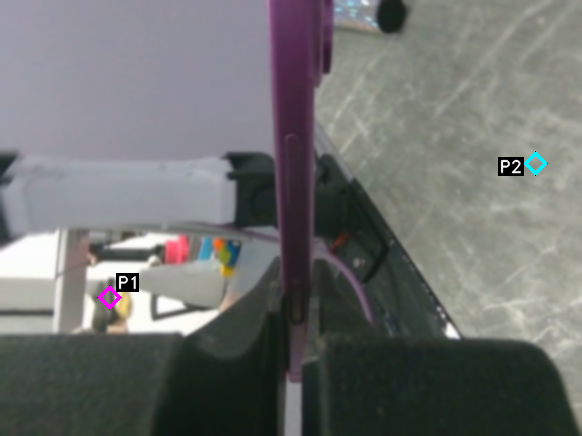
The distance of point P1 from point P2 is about 312 cm.
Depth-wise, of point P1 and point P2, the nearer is point P2.
